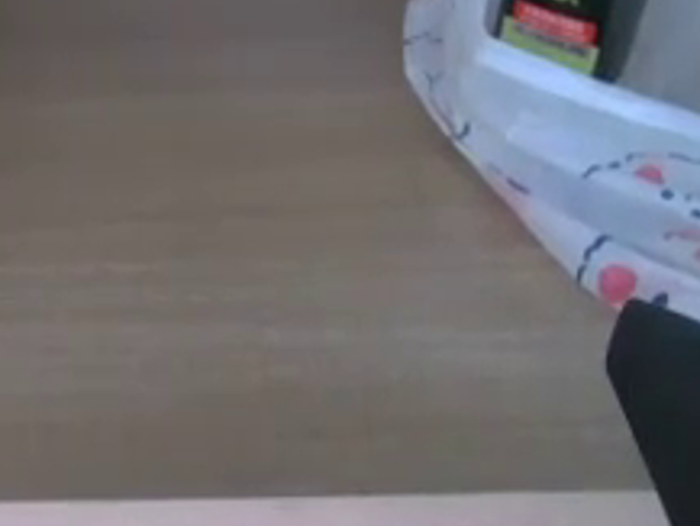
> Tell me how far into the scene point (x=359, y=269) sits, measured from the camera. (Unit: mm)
491 mm
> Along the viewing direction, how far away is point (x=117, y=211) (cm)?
50.5 cm
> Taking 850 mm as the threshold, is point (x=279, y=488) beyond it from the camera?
No
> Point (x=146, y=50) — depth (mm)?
599 mm
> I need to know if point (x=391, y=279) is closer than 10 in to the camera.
No
